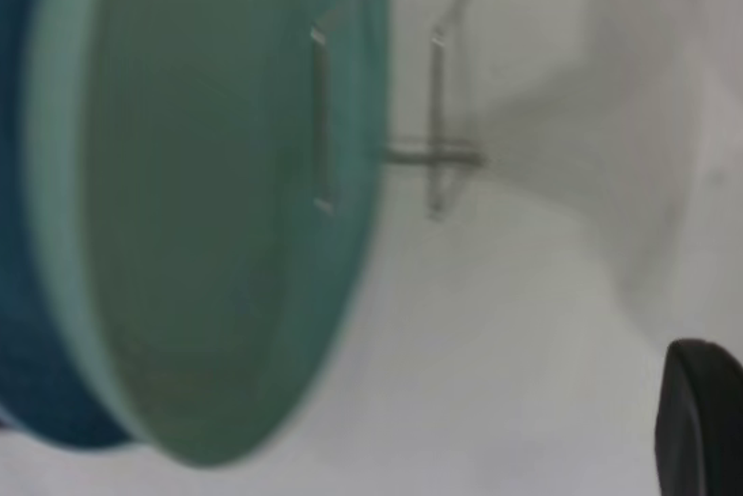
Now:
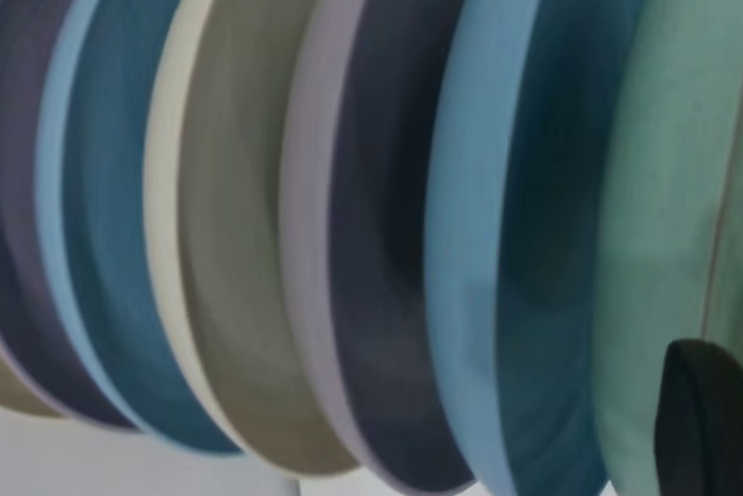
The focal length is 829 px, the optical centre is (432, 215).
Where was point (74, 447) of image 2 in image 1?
out of view
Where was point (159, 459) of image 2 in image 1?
out of view
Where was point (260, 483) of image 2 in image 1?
out of view
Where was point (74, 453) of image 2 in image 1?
out of view
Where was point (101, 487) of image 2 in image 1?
out of view
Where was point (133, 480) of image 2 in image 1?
out of view
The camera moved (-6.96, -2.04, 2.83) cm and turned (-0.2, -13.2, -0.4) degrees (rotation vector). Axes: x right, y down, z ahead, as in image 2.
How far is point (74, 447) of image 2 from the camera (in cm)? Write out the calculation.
Match in image 1: out of view, so can't triangulate
Depth by eye ≈ 45.0 cm
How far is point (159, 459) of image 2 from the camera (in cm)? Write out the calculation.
Match in image 1: out of view, so can't triangulate
Depth by eye ≈ 48.0 cm
